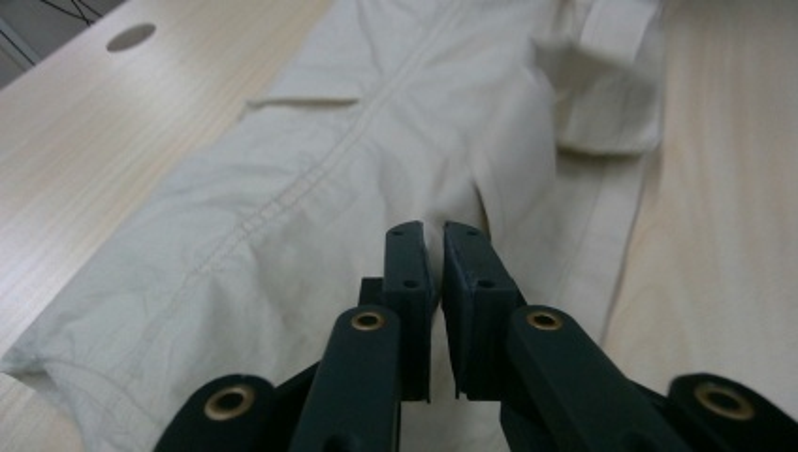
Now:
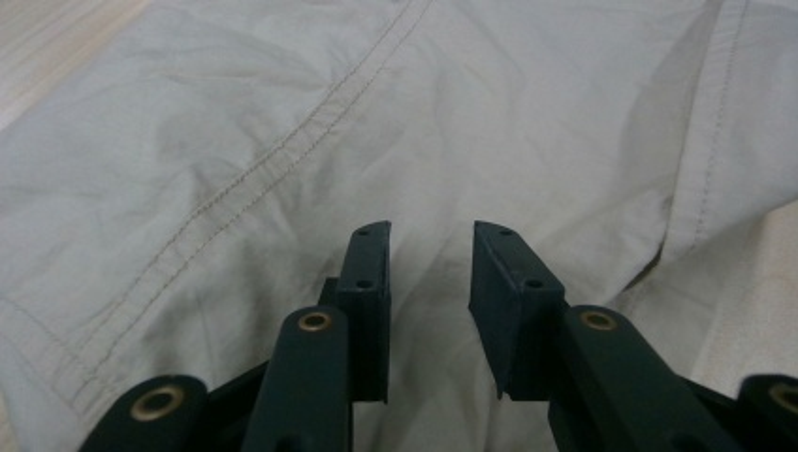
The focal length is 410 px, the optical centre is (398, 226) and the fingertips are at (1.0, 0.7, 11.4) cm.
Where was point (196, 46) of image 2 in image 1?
[210, 180]
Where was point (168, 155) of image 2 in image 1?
[187, 251]
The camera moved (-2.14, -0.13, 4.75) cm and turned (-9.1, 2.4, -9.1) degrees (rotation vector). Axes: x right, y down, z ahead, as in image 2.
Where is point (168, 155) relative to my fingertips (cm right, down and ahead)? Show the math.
Same point in image 1: (187, 251)
Lens distortion: too large to triangulate
Depth ≈ 15.5 cm
Right of the camera = (x − centre x) × depth / focal length = (168 − 398) × 15.5 / 410 = -8.7 cm
Down from the camera = (y − centre y) × depth / focal length = (155 − 226) × 15.5 / 410 = -2.7 cm
Offset = (right, down, depth) − fingertips = (-8.7, -2.7, 15.5) − (1.0, 0.7, 11.4) = (-9.7, -3.4, 4.1) cm
Between the fingers? no
